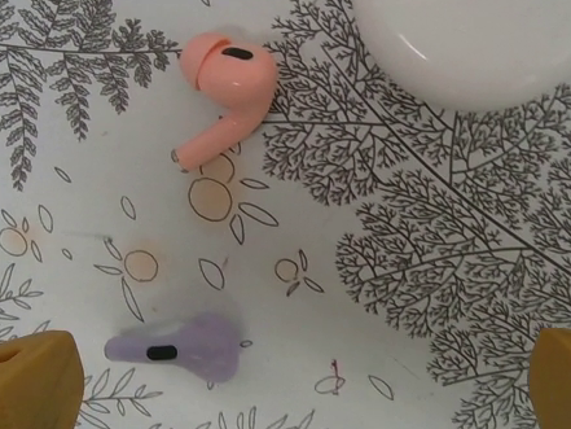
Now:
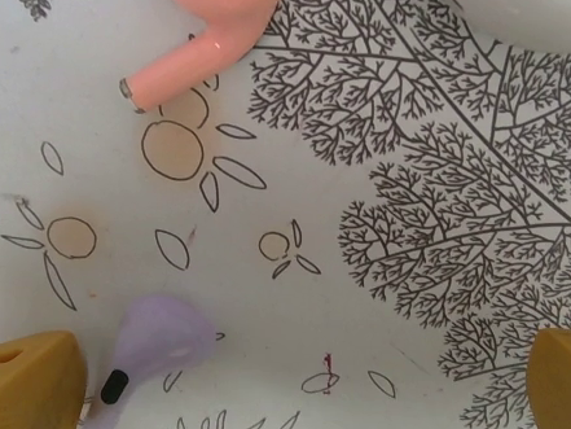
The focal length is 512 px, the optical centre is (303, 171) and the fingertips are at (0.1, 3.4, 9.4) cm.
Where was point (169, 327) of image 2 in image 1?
[210, 336]
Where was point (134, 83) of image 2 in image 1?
[180, 152]
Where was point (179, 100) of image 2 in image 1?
[213, 162]
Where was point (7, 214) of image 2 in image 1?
[97, 249]
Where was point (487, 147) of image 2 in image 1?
[447, 187]
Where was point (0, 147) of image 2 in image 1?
[94, 201]
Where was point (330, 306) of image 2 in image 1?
[333, 319]
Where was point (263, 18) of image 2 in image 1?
[266, 103]
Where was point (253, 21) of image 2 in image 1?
[258, 105]
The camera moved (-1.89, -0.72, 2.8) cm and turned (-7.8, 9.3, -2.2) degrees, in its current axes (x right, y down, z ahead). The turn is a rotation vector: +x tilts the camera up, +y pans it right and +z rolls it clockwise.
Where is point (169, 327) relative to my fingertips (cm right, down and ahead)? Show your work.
Match in image 1: (210, 336)
Lens distortion: small
With the camera's turn undone = (210, 336) rotated by (7.8, -9.3, 2.2) degrees = (120, 262)
Parallax in y = 262 - 327 = -65 px
Pixels from centre = 262 - 171 = 91 px
Depth = (focal length · move down - pixels from centre · move ahead) / parallax = (512 · (-0.72) - 91 · 2.8) / (-65) = (-368.64 - 254.8) / (-65) = -623.44 / (-65) = 9.6 cm
Right of the camera = (x - centre x) · depth / focal length = (169 - 303) · 9.6 / 512 = -2.5 cm
Down from the camera = (y - centre y) · depth / focal length = (327 - 171) · 9.6 / 512 = 2.9 cm
Offset = (right, down, depth) - fingertips = (-2.5, 2.9, 9.6) - (0.1, 3.4, 9.4) = (-2.6, -0.5, 0.2) cm
Would closing now pinch that exact spot? maybe
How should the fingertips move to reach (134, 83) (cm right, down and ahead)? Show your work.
Match in image 1: (180, 152)
Lens distortion: small
With the camera's turn undone = (180, 152) rotated by (7.8, -9.3, 2.2) degrees = (87, 71)
Parallax in x = 87 - 134 = -47 px
Pixels from centre = 87 - 303 = -216 px
Depth = (focal length · move right - pixels from centre · move ahead) / parallax = (512 · (-1.89) - (-216) · 2.8) / (-47) = (-967.68 - (-604.8)) / (-47) = -362.88 / (-47) = 7.7 cm
Right of the camera = (x - centre x) · depth / focal length = (134 - 303) · 7.7 / 512 = -2.5 cm
Down from the camera = (y - centre y) · depth / focal length = (83 - 171) · 7.7 / 512 = -1.3 cm
Offset = (right, down, depth) - fingertips = (-2.5, -1.3, 7.7) - (0.1, 3.4, 9.4) = (-2.6, -4.7, -1.7) cm
Would closing now pinch that exact spot? no
